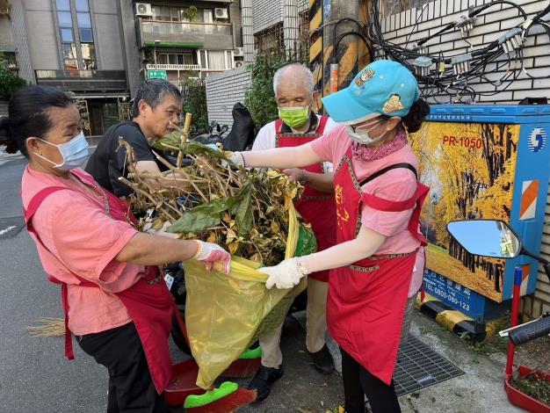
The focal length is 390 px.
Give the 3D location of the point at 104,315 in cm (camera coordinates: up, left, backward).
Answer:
(-47, 75, -170)

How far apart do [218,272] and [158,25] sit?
105ft

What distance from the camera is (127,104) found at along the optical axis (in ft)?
88.4

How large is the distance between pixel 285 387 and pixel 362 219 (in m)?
1.55

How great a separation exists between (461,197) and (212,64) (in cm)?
3161

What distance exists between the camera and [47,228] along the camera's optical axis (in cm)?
148

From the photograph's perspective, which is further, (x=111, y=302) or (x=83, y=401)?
(x=83, y=401)

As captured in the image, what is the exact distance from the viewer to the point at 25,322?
12.2 ft

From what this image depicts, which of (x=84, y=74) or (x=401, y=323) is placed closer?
(x=401, y=323)

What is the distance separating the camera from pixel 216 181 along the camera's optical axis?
1892 mm

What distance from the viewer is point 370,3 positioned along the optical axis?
14.4ft

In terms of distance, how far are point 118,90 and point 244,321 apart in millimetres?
34446

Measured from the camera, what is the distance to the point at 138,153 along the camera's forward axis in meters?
2.21

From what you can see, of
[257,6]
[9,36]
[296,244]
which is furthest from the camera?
[9,36]

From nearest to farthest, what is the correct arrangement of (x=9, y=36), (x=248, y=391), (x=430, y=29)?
(x=248, y=391) → (x=430, y=29) → (x=9, y=36)

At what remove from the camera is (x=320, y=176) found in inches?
93.6

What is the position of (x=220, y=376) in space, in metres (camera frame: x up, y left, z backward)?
(-1.20, 0.38, -2.75)

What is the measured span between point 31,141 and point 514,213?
9.25 ft

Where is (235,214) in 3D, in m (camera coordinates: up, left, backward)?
(-0.04, 0.18, -1.79)

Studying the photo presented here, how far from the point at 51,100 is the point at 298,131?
1476 mm

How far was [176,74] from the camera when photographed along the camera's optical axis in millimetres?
29109

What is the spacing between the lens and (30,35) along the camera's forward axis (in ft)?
96.5

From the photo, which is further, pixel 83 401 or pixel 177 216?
pixel 83 401
